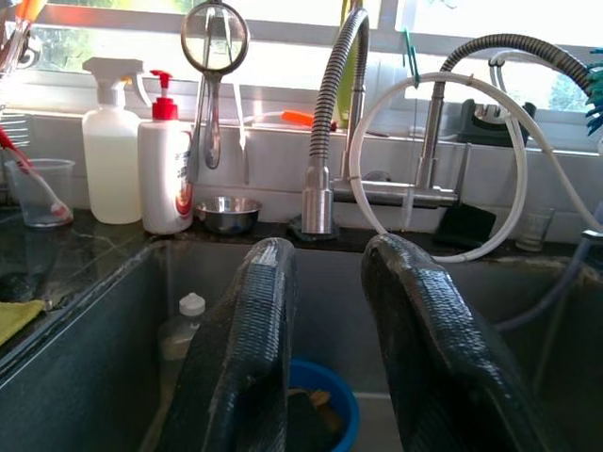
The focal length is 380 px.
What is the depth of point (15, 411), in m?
0.228
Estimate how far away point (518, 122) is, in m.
0.488
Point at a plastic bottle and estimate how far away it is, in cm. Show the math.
Pixel: (164, 137)
Opposite edges: (162, 71), (166, 233)
Span in pixels = sqrt((166 - 162)^2 + (233 - 71)^2) = 162 px
Physical span ≈ 18.8 cm
Depth = focal length * physical span / span in pixels = 380 * 18.8 / 162 = 44.1 cm
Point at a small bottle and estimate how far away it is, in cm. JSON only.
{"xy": [176, 333], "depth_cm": 43.5}
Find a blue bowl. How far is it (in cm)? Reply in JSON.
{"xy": [308, 376], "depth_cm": 49.5}
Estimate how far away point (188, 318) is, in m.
0.438
